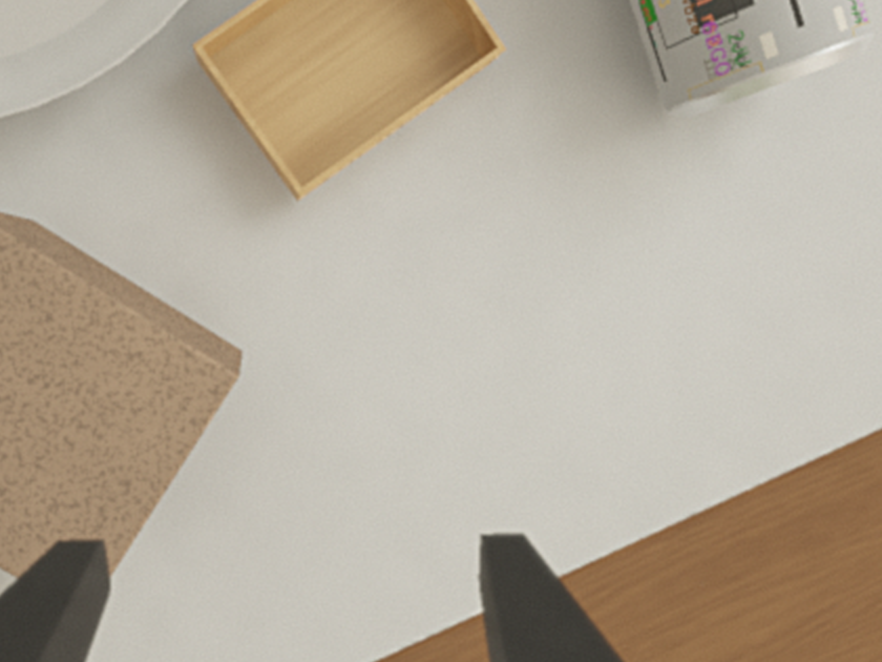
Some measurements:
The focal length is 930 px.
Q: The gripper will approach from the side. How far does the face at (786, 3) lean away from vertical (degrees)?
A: 78°
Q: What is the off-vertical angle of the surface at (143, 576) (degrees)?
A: 90°
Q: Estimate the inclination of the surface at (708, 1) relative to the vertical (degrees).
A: 43°
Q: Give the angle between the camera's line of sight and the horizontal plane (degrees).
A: 78°
